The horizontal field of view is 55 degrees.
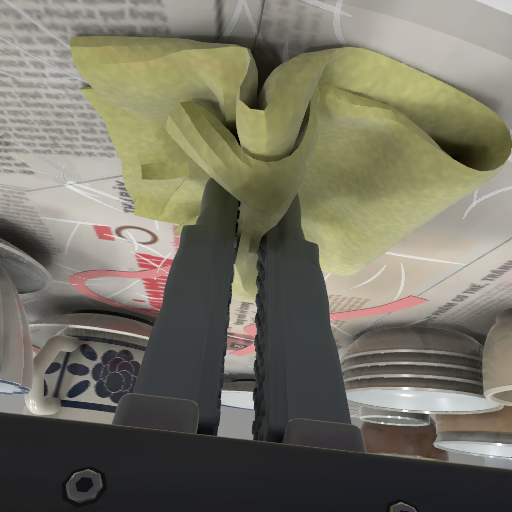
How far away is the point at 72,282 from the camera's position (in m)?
0.290

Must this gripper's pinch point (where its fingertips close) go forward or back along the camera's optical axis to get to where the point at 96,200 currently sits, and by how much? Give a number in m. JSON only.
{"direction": "forward", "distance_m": 0.026}

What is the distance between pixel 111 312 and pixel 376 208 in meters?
0.245

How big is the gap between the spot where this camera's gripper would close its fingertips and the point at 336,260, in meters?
0.043

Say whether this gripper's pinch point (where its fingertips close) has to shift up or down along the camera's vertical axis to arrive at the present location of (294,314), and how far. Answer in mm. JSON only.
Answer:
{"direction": "down", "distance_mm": 31}

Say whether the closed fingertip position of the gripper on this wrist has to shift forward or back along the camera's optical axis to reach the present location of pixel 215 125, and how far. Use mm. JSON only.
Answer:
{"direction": "back", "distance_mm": 51}

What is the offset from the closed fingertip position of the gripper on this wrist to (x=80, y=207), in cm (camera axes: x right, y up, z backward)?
(-7.0, 0.2, -3.3)

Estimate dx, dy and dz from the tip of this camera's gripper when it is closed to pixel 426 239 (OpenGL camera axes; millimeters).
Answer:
(70, -12, -28)

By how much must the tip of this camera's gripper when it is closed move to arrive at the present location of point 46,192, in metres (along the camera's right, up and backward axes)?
(-0.080, 0.007, -0.024)

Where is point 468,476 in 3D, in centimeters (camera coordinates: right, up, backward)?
(2.8, -2.9, -6.3)

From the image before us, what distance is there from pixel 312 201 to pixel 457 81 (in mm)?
62

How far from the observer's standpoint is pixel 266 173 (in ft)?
0.353

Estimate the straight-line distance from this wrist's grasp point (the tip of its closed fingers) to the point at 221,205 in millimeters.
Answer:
27

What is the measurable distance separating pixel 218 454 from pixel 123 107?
0.330ft

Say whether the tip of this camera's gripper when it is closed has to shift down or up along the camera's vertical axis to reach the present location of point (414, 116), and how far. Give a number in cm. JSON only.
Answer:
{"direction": "up", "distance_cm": 1.8}

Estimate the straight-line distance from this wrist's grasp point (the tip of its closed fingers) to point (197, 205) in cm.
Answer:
2.5

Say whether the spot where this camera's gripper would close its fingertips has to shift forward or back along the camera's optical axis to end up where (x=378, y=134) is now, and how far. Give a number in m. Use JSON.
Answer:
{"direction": "back", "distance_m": 0.039}

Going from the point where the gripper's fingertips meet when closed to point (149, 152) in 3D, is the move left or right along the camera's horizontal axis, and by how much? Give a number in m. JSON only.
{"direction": "left", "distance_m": 0.032}

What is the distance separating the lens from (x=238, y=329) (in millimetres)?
354

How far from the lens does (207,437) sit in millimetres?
62
